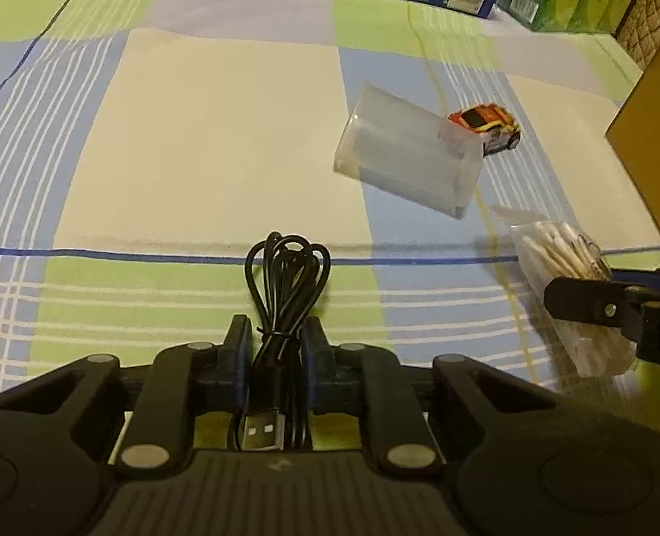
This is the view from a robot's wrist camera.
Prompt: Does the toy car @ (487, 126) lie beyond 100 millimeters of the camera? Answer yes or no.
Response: yes

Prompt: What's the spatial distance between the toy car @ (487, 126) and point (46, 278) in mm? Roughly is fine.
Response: approximately 249 millimeters

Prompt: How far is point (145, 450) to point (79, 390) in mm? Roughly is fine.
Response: approximately 26 millimeters

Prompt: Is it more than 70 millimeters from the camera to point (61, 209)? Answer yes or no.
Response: yes

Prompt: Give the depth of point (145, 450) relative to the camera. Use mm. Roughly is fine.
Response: approximately 62 millimeters

